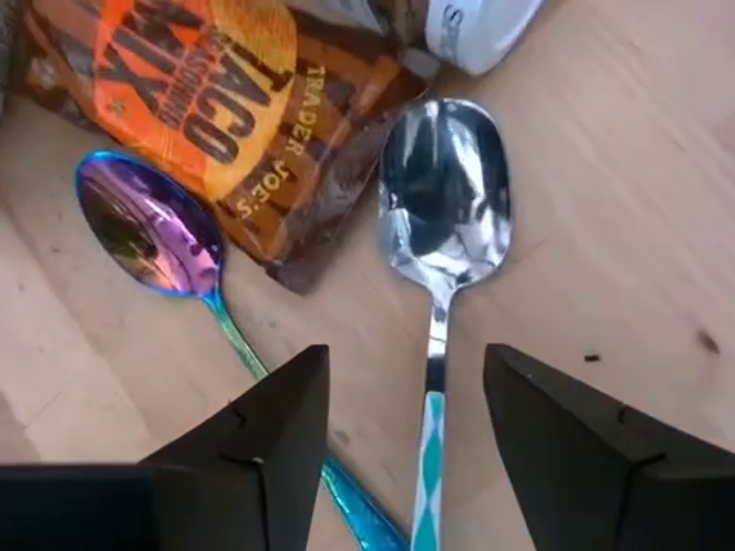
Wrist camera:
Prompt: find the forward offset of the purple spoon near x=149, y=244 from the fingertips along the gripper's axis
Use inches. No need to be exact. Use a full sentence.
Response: Measured along the approach axis, the fingertips are short of the purple spoon near x=149, y=244 by 2 inches.

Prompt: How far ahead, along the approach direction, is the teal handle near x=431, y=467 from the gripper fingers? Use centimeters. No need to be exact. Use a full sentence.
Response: The axial distance from the jaws to the teal handle near x=431, y=467 is 1 centimeter.

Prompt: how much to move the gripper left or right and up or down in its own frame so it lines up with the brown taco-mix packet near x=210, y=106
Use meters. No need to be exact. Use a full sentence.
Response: To line the gripper up with the brown taco-mix packet near x=210, y=106 in its own frame, it should move 0.05 meters left and 0.05 meters up.

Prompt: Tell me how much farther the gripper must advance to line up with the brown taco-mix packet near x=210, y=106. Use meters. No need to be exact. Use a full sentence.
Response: In the gripper's forward direction, the gap from the tips to the brown taco-mix packet near x=210, y=106 measures 0.05 meters.

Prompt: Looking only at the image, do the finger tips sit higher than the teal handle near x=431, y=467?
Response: Yes.

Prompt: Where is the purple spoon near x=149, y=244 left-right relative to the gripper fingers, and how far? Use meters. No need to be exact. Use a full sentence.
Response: The side offset from the fingertips to the purple spoon near x=149, y=244 works out to 0.08 meters left.

